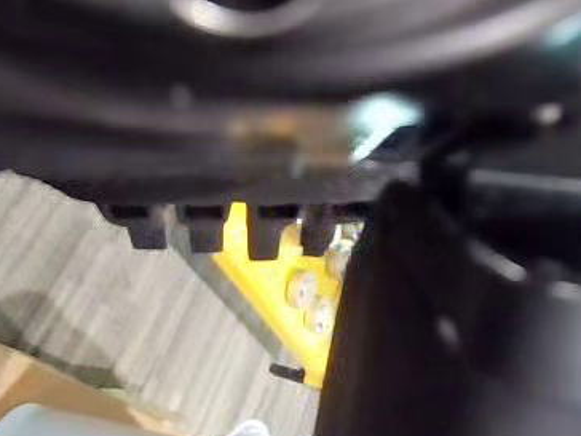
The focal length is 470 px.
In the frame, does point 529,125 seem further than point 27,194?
No

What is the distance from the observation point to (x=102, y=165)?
6.0 cm

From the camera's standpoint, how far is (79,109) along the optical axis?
1.99 inches

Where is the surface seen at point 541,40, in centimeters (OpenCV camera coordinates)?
(2.3, -1.6, 5.0)

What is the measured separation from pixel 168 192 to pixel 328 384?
0.133 ft

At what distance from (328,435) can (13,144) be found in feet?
0.178

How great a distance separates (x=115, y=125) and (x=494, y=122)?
41 mm

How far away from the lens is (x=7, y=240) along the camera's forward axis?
2.248ft

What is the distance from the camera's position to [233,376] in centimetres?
134.1

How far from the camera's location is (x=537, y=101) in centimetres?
5.6

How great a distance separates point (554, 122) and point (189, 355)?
1.165 meters

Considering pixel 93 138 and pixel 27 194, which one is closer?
pixel 93 138

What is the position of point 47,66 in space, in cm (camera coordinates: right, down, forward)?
(-2.4, -1.5, 4.7)

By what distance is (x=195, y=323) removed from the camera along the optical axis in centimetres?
113.9

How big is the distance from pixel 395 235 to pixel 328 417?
28 mm

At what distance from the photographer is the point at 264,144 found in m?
0.057

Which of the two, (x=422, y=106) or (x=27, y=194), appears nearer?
(x=422, y=106)

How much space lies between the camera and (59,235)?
765mm

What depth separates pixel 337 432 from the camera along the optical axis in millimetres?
60

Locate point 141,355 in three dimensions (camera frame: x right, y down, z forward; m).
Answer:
(-0.321, 0.294, 0.972)

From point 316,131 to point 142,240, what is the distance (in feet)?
0.205
